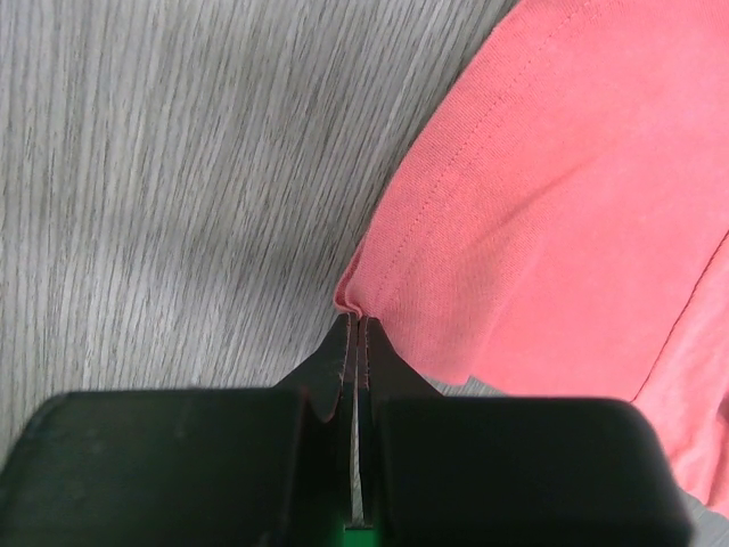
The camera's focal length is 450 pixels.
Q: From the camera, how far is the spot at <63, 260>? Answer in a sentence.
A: The camera sees the spot at <63, 260> at a depth of 13.8 centimeters.
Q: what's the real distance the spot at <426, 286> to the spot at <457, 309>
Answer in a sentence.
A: The straight-line distance between the spot at <426, 286> and the spot at <457, 309> is 1.6 centimeters.
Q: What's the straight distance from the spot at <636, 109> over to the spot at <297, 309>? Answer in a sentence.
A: The straight-line distance between the spot at <636, 109> and the spot at <297, 309> is 13.7 centimeters.
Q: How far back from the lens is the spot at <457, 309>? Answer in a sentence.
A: The spot at <457, 309> appears at a camera distance of 16.7 centimeters.
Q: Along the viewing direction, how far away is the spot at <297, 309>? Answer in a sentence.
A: The camera depth at the spot at <297, 309> is 16.4 centimeters.
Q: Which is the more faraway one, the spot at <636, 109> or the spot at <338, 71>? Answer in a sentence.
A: Between the spot at <636, 109> and the spot at <338, 71>, the greater distance from the camera belongs to the spot at <636, 109>.
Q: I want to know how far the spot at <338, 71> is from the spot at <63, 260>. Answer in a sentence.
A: In the real scene, the spot at <338, 71> and the spot at <63, 260> are separated by 10.3 centimeters, point to point.
